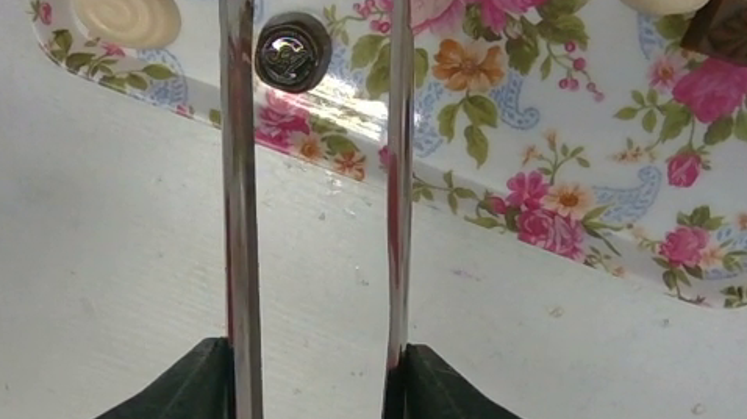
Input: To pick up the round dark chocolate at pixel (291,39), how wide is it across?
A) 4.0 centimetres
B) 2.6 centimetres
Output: B) 2.6 centimetres
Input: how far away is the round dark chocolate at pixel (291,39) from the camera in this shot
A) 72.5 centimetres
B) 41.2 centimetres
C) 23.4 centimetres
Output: C) 23.4 centimetres
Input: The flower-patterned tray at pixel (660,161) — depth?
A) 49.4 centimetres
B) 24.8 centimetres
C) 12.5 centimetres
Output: B) 24.8 centimetres
